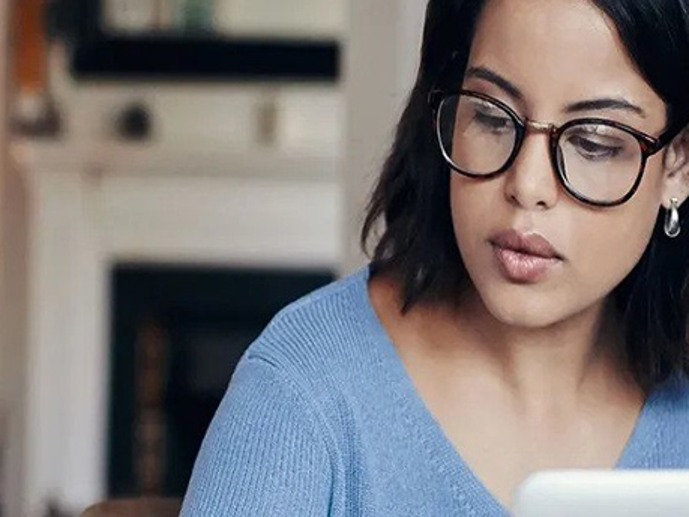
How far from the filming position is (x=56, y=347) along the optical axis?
626 centimetres

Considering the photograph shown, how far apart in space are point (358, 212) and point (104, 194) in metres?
3.47

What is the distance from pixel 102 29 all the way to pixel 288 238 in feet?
2.35

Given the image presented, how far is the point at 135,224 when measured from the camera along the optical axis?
6.13 meters

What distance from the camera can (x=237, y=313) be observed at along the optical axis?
19.8 ft

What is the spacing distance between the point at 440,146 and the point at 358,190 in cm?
154

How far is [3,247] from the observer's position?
682 centimetres

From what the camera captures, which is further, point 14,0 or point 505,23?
point 14,0

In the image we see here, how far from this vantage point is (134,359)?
6.20 m

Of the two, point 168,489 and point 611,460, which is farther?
point 168,489

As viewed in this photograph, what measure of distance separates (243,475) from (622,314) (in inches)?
13.6

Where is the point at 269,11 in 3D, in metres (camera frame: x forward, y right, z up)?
(5.87, -0.19, 0.62)

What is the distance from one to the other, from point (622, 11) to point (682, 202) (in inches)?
6.8

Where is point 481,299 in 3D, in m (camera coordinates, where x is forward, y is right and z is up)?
(1.49, 0.09, -0.03)

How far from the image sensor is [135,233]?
6.14 m

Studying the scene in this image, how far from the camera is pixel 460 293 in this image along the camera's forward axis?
4.89ft

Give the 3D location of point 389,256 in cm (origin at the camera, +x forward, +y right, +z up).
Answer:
(153, 3, 0)

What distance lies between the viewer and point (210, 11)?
5864 millimetres

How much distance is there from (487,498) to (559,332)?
139 millimetres

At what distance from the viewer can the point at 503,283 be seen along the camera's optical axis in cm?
140

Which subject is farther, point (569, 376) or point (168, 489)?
point (168, 489)
